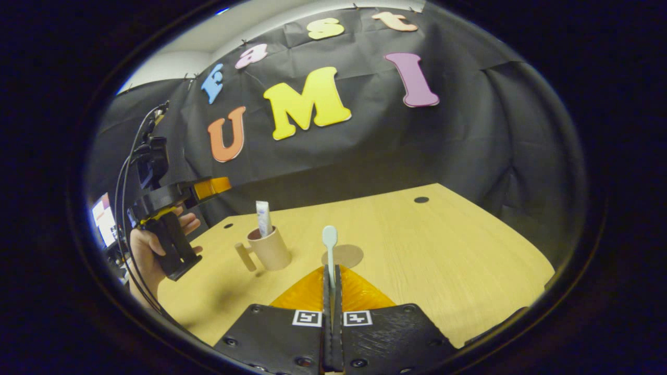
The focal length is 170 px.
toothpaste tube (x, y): [263, 217]
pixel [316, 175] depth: 0.671 m
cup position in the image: [270, 250]
